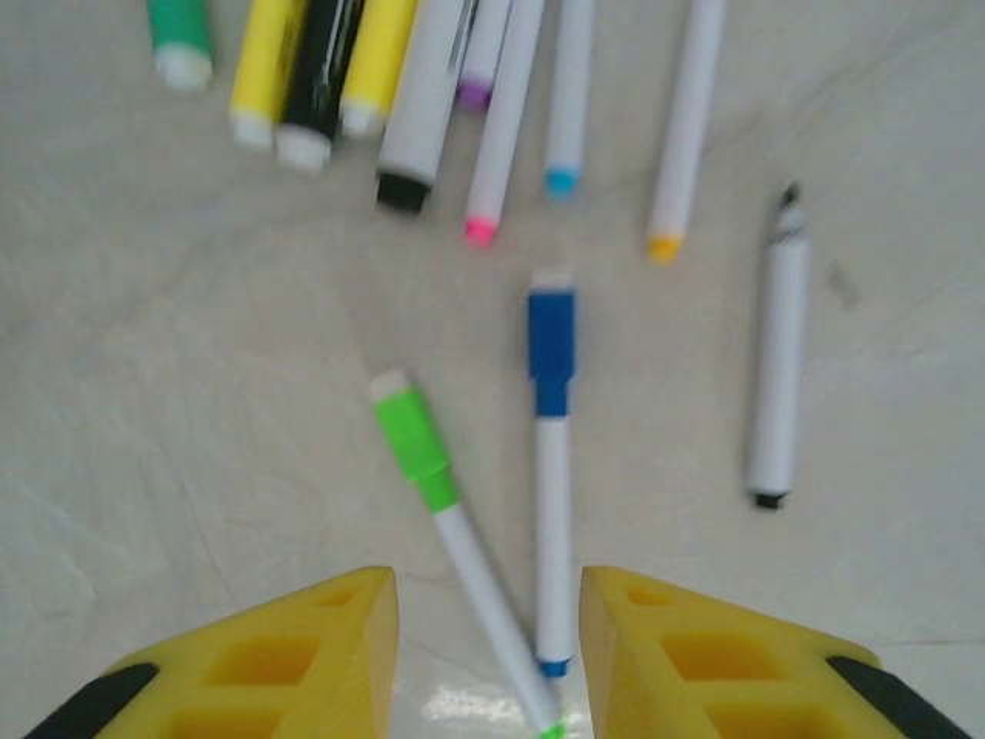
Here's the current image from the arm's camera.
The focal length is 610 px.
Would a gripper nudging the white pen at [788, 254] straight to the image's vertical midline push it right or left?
left
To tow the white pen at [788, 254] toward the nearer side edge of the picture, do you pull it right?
yes
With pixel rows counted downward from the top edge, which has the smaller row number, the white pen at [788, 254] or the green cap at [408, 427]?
the white pen
